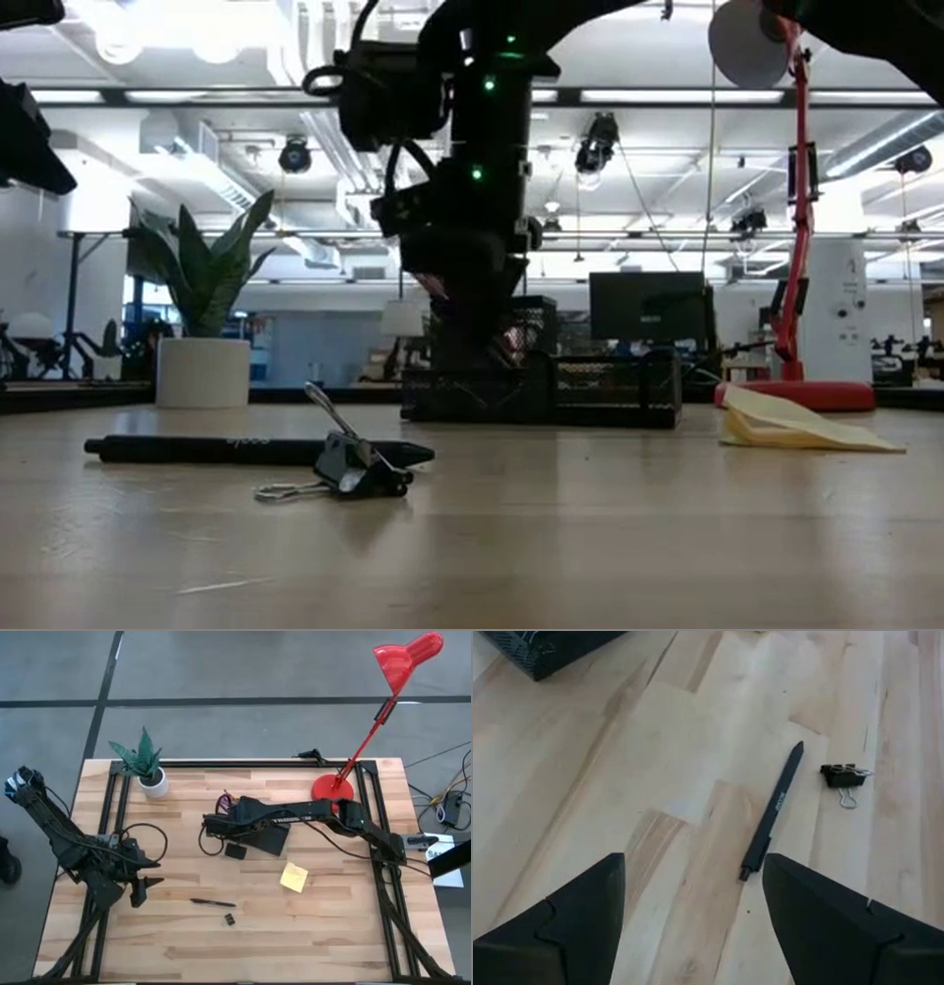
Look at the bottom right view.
Seen from the wrist camera, the dark pen near (773, 810) is offset from the fingertips by 7.7 cm to the right.
Measured left/right from the fingertips, the black clip near (844, 776) sits 14.5 cm to the right.
Depth-wise, along the approach, the dark pen near (773, 810) lies in front of the fingers by 17.5 cm.
The along-axis distance from the fingertips to the black clip near (844, 776) works out to 20.7 cm.
